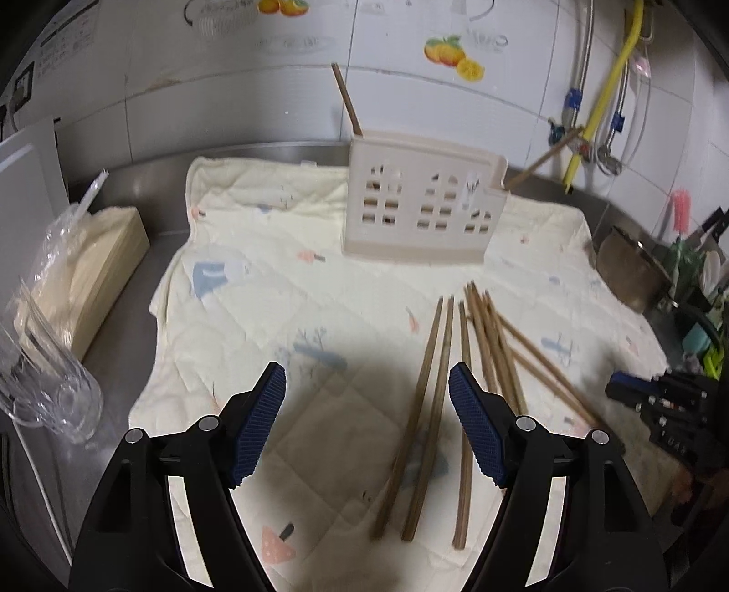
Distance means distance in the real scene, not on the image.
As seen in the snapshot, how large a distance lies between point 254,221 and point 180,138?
179 millimetres

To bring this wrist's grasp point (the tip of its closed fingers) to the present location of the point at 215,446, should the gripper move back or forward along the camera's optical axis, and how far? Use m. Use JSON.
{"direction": "back", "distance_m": 0.067}

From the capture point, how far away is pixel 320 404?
0.632ft

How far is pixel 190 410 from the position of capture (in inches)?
6.39

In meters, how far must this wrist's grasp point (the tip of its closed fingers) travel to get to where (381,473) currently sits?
0.09

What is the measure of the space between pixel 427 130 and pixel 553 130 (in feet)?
0.83

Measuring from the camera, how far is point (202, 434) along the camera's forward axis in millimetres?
64

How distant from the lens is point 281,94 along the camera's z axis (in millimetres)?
285

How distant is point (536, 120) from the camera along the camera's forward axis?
0.35 meters

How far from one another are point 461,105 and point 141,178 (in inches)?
18.98

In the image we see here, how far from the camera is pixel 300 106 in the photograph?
0.30 metres

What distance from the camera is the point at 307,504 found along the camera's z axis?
0.448ft

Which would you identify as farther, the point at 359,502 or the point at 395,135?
the point at 395,135

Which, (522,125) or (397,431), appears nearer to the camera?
(397,431)

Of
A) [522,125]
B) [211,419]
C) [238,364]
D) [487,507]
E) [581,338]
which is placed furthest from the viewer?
[522,125]

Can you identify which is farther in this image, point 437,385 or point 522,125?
point 522,125

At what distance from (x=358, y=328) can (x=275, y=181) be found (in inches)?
8.43

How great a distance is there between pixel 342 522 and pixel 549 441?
0.454 feet

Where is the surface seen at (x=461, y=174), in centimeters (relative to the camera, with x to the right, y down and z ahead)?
(9.7, -12.4, 26.2)

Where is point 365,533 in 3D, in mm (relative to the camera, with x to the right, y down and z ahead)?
(-1, 147, 126)

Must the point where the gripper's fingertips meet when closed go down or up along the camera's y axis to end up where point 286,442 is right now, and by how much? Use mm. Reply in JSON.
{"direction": "down", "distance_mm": 66}

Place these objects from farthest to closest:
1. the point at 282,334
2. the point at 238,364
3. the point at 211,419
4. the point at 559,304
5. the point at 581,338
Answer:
the point at 559,304 → the point at 581,338 → the point at 282,334 → the point at 238,364 → the point at 211,419

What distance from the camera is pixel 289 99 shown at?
0.965 ft

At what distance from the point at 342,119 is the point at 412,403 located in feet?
1.16

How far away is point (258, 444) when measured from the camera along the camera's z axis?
78mm

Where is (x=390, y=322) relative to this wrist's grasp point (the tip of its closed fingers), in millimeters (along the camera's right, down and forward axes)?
(22, -8, 132)

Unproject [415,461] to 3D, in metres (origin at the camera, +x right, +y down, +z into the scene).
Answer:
(0.033, 0.116, 0.167)
